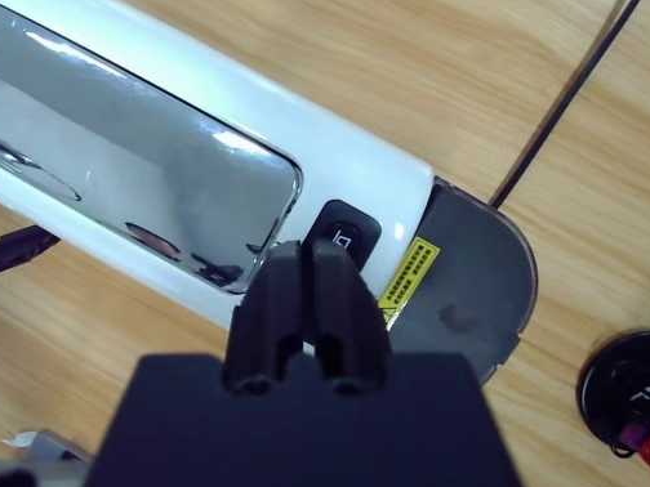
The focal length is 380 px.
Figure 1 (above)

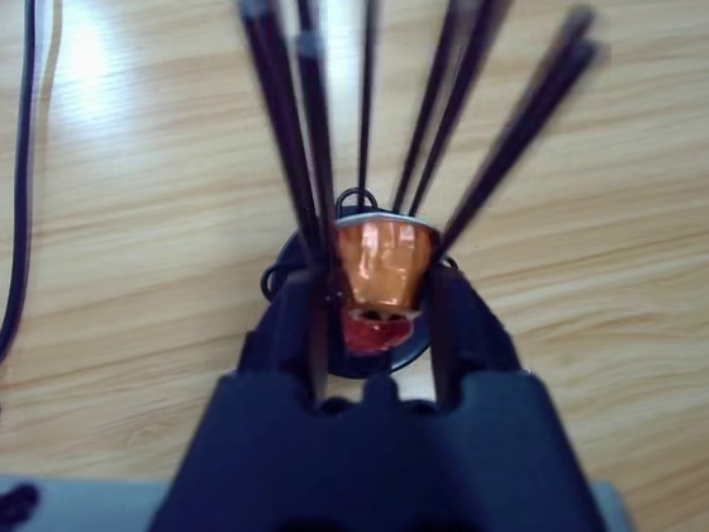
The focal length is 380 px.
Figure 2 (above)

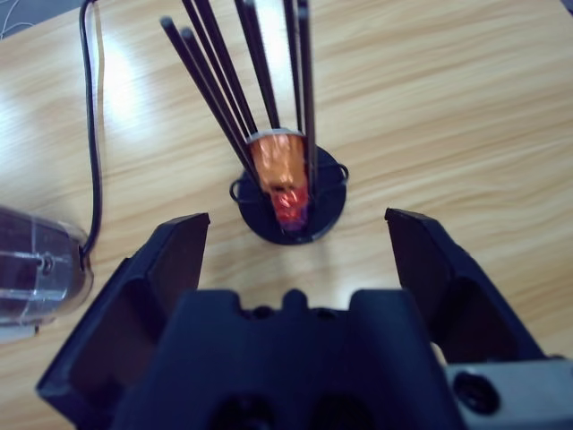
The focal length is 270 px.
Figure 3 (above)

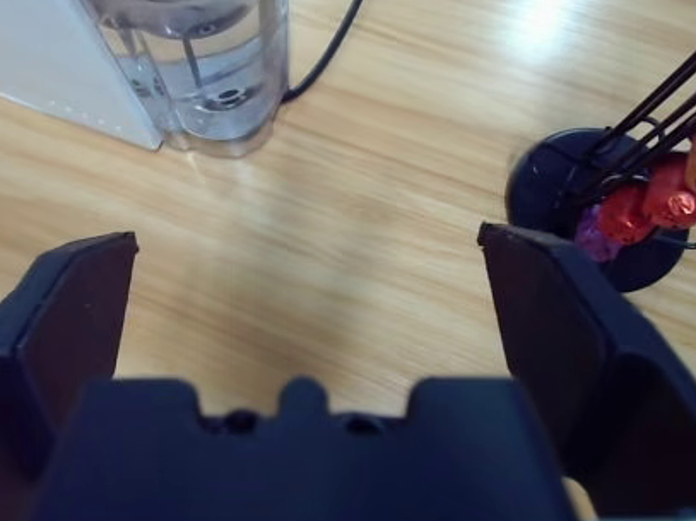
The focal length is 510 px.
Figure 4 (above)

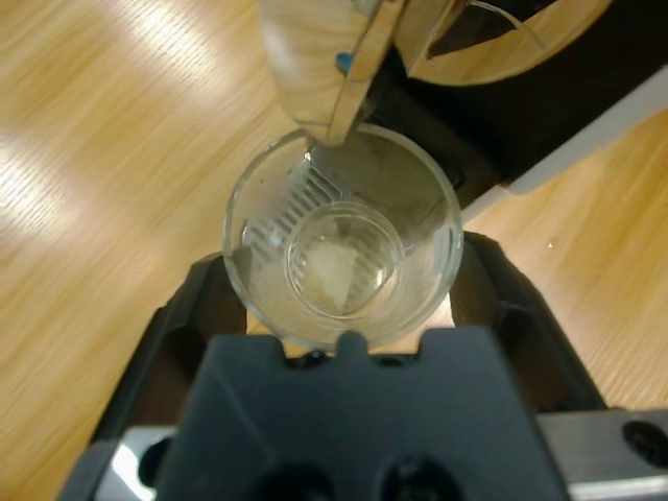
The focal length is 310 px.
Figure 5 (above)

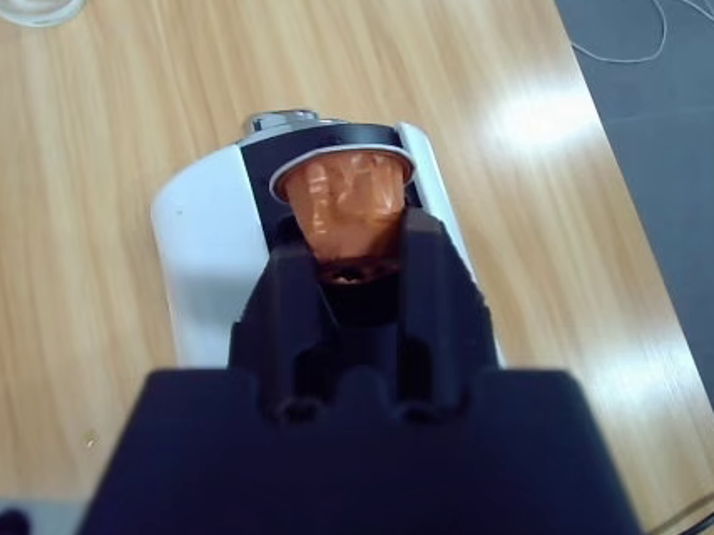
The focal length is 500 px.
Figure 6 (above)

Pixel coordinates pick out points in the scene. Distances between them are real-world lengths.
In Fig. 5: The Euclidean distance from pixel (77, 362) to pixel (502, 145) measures 246 mm.
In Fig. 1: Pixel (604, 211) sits 332 mm from the camera.
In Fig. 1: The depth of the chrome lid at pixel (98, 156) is 126 mm.
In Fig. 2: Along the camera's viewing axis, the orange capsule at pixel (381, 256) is 104 mm out.
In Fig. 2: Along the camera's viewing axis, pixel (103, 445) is 212 mm out.
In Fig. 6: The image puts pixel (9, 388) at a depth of 287 mm.
